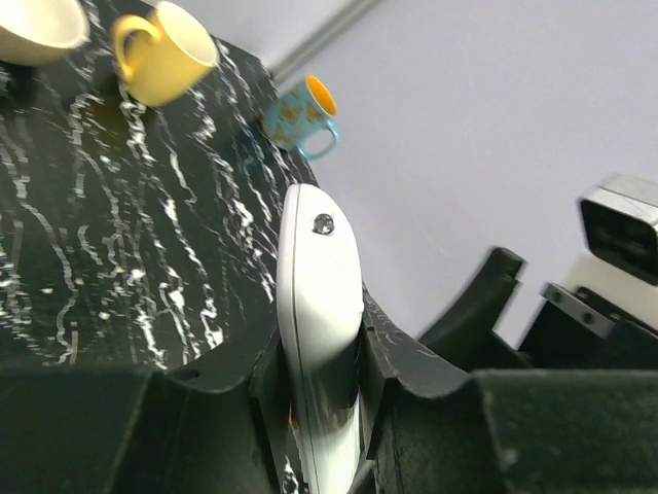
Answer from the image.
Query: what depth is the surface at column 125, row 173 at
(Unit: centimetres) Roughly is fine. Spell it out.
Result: Forty-four centimetres
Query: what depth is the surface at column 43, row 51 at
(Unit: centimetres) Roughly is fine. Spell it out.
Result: Thirty-six centimetres
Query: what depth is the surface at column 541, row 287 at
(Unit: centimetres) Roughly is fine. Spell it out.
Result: Seventy-one centimetres
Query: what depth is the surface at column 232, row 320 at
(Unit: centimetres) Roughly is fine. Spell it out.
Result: Forty-seven centimetres
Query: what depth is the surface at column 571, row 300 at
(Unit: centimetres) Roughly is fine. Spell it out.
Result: Twenty-one centimetres
